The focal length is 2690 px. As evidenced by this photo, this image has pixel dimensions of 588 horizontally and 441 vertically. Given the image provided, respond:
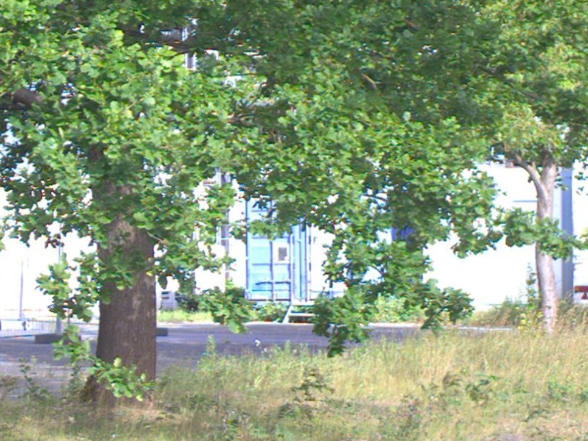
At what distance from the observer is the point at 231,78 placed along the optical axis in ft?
51.1

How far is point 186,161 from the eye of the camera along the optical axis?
13.6 meters

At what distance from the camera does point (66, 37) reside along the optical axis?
16.0 meters

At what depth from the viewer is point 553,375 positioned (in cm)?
2405

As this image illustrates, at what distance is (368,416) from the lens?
2045 cm

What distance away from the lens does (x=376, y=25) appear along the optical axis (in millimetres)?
17884

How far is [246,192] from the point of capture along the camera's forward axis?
14.8 meters

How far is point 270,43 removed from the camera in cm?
1592
